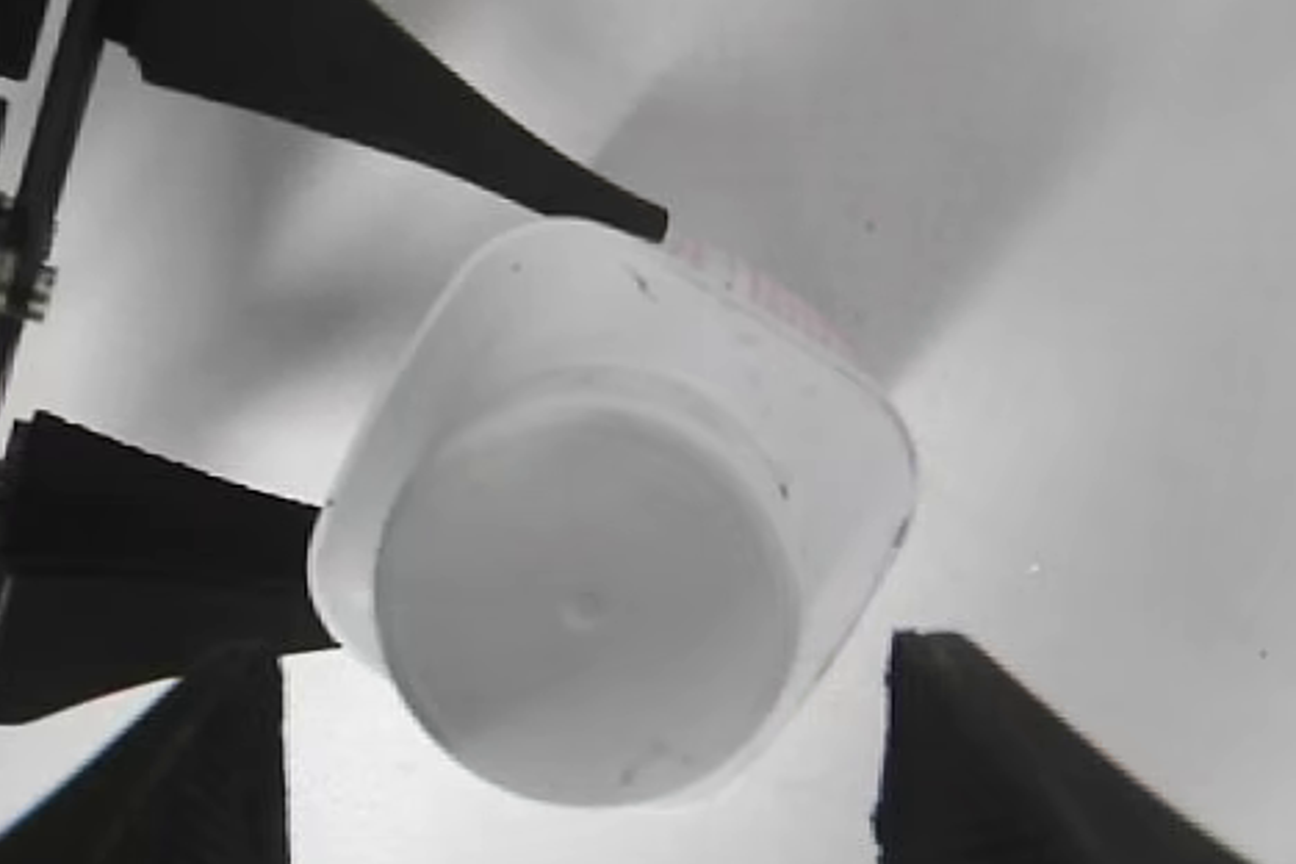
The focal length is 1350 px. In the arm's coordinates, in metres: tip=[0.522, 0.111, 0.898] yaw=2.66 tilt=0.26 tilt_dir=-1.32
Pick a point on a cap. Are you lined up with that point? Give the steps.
Cap: pixel (588, 596)
Spot straight below the gripper: (588, 733)
Error right in the picture ≈ -0.001 m
Error up in the picture ≈ 0.012 m
Picture right, in the arm's axes = (cos(yaw), sin(yaw)) = (cos(2.66), sin(2.66)) = (-0.886, 0.463)
Picture up, in the arm's axes = (-sin(yaw), cos(yaw)) = (-0.463, -0.886)
Move = error right × picture right + error up × picture up = -0.001 × (-0.886, 0.463) + 0.012 × (-0.463, -0.886) = (-0.005, -0.011) m
Target = tip + move = (0.522, 0.111) + (-0.005, -0.011) = (0.517, 0.100) m
Distance to move = √((-0.005)² + (-0.011)²) = 0.012 m
Lined up (within 0.02 m)? 0.012 < 0.02, so yes
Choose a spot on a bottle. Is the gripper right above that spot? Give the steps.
Bottle: pixel (815, 433)
Spot straight below the gripper: (588, 733)
Error right in the picture ≈ 0.019 m
Error up in the picture ≈ 0.021 m
Picture right, in the arm's axes = (cos(yaw), sin(yaw)) = (cos(2.66), sin(2.66)) = (-0.886, 0.463)
Picture up, in the arm's axes = (-sin(yaw), cos(yaw)) = (-0.463, -0.886)
Move = error right × picture right + error up × picture up = 0.019 × (-0.886, 0.463) + 0.021 × (-0.463, -0.886) = (-0.027, -0.010) m
Target = tip + move = (0.522, 0.111) + (-0.027, -0.010) = (0.495, 0.101) m
Distance to move = √((-0.027)² + (-0.010)²) = 0.029 m
Lined up (within 0.02 m)? 0.029 ≥ 0.02, so no
